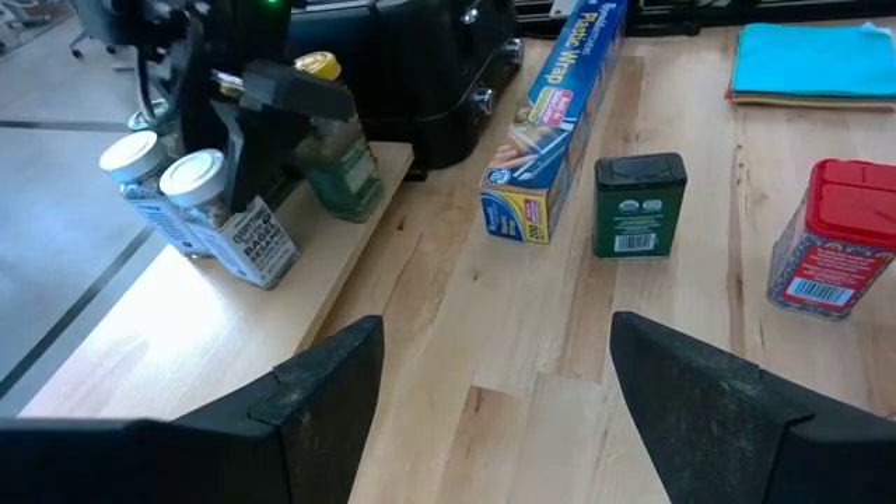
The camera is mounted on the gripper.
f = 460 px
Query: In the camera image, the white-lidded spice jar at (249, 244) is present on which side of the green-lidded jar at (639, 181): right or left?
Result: Left
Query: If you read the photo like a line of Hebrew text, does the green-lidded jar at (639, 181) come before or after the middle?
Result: Before
